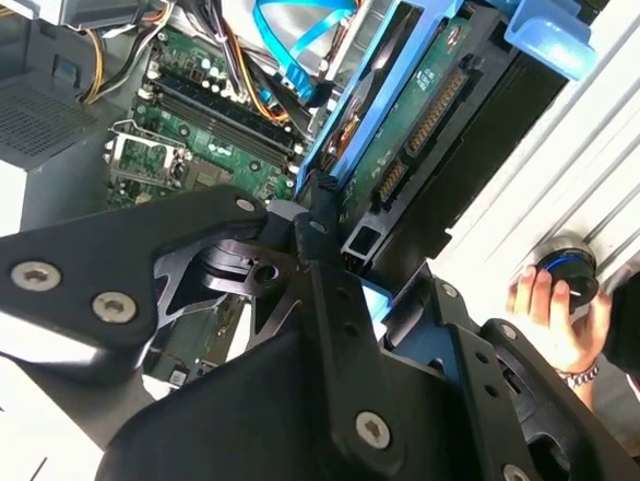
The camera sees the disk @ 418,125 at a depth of 4.4 inches.
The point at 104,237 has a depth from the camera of 3.1 inches.
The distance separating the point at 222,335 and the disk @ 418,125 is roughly 15.6 inches.
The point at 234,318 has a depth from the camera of 19.3 inches.
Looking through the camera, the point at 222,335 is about 18.2 inches away.
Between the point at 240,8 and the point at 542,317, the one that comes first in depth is the point at 240,8.
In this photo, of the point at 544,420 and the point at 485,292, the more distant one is the point at 485,292.
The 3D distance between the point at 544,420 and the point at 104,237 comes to 4.0 inches.
